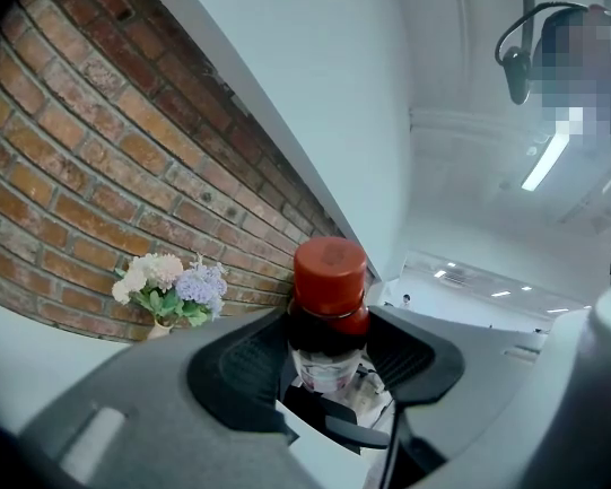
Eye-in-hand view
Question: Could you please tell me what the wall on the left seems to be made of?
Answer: The wall seems to be made of bricks.

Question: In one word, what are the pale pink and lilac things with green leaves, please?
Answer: Flowers

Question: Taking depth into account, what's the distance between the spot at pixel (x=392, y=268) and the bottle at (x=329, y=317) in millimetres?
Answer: 2693 millimetres

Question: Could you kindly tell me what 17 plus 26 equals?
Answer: It equals 43

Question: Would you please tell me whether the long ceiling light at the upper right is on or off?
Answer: Switched on

